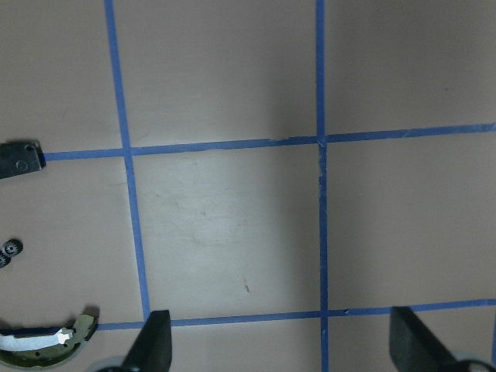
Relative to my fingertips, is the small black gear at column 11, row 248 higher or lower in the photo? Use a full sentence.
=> The small black gear at column 11, row 248 is higher in the photo.
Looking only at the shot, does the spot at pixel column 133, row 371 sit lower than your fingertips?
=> Yes.
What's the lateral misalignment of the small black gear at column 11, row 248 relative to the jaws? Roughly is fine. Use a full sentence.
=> To line the gripper up with the small black gear at column 11, row 248, it needs to move 32 cm to the left.
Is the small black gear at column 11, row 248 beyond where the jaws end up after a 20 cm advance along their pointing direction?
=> Yes.
